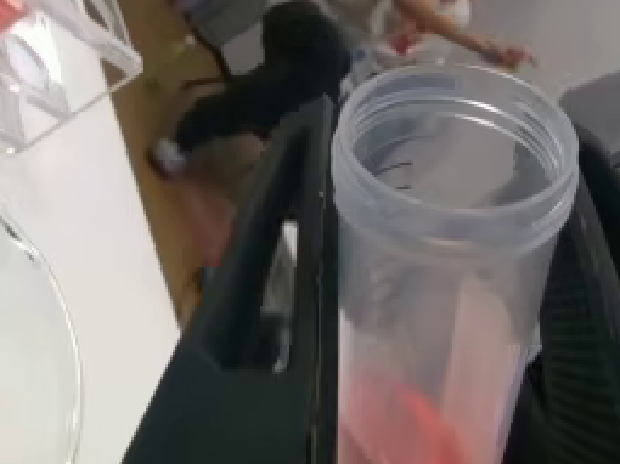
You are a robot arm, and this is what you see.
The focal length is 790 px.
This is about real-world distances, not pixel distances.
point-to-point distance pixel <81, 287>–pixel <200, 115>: 200 centimetres
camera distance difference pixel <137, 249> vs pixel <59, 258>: 6 centimetres
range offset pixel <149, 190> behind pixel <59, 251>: 185 centimetres
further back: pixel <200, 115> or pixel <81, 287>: Pixel <200, 115>
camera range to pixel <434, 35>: 238 centimetres
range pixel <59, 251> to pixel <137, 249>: 6 centimetres
